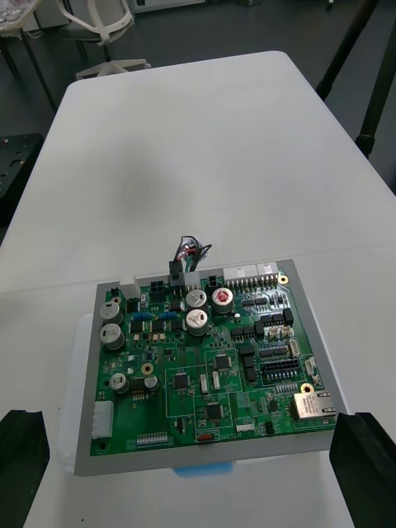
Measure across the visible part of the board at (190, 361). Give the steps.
True size ≈ 17.2 cm
Opposite edges: (98, 371), (312, 350)
Apparent size = √((312 − 98)² + (371 − 350)²) = 215 px
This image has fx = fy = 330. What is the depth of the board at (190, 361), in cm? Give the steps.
Depth = focal length × true size ÷ apparent size = 330 × 17.2 ÷ 215 = 26.4 cm
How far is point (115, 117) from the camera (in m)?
0.89
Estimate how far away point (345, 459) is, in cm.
9.4
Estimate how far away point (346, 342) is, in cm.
40.1
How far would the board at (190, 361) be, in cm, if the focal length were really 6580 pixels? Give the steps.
Depth = focal length × true size ÷ apparent size = 6580 × 17.2 ÷ 215 = 526.4 cm
